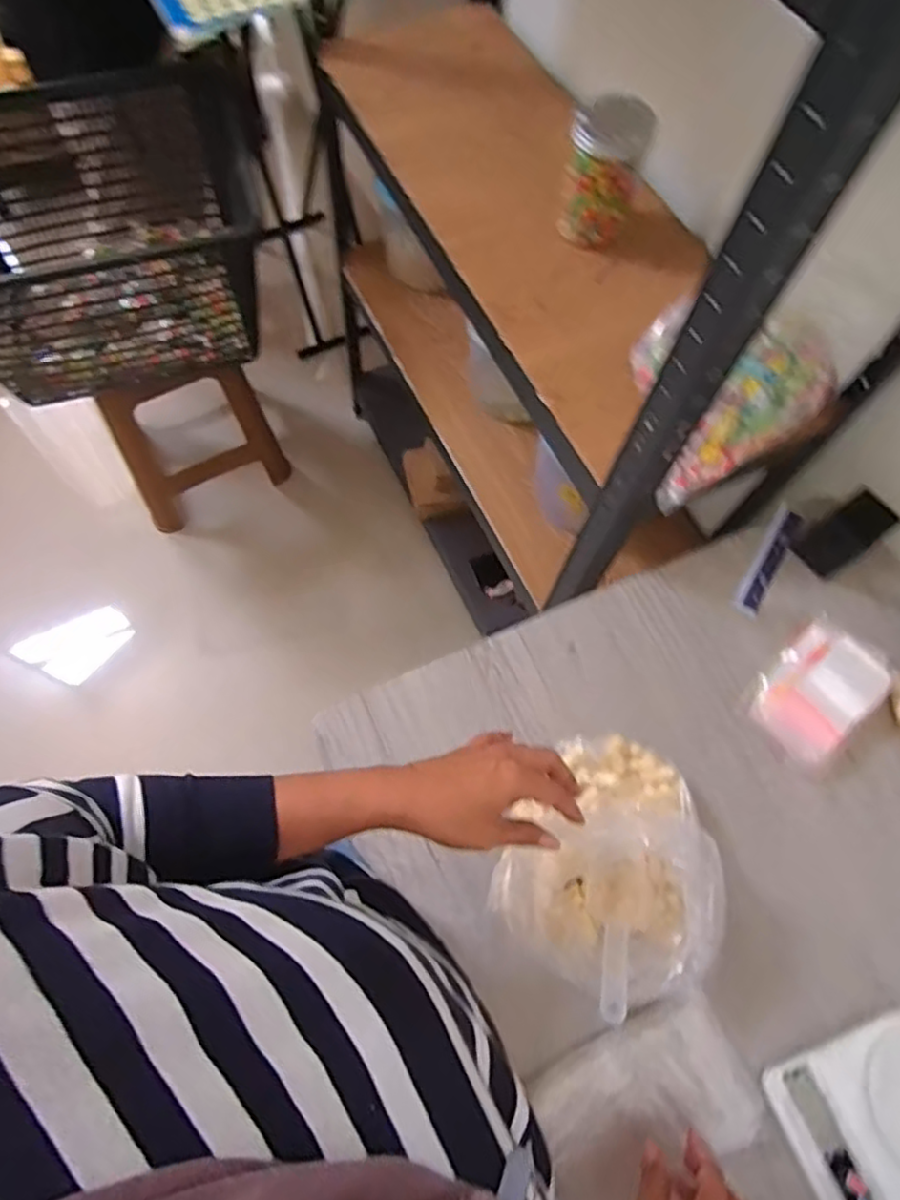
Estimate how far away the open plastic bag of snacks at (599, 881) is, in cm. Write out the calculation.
Opposite edges: (518, 803), (706, 973)
Real span ≈ 22.7 cm
Span in the image = √((706 − 518)² + (973 − 803)²) = 253 px
Focal length ≈ 650 px
Distance = focal length × real span ÷ span in the image = 650 × 22.7 ÷ 253 = 58.3 cm
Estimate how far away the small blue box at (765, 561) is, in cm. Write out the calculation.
Opposite edges: (792, 511), (743, 610)
Real span ≈ 12.9 cm
Span in the image = √((792 − 743)² + (610 − 511)²) = 110 px
Distance = focal length × real span ÷ span in the image = 650 × 12.9 ÷ 110 = 76.2 cm
